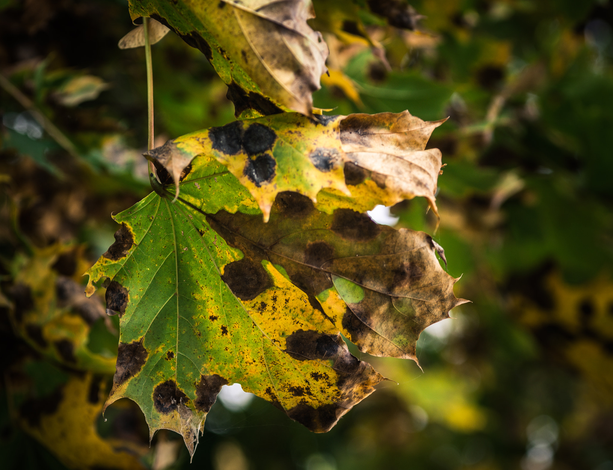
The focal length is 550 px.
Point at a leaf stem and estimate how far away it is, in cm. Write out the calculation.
Position in the image: (149, 96)
Endpoints: (145, 16), (152, 186)
Span in the image = √((152 - 145)² + (186 - 16)²) = 170 px
Actual span ≈ 5.6 cm
Depth = focal length · actual span / span in the image = 550 · 5.6 / 170 = 18.1 cm
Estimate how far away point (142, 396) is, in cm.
18.4
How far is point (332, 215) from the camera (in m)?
0.175
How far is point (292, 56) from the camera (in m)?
0.154
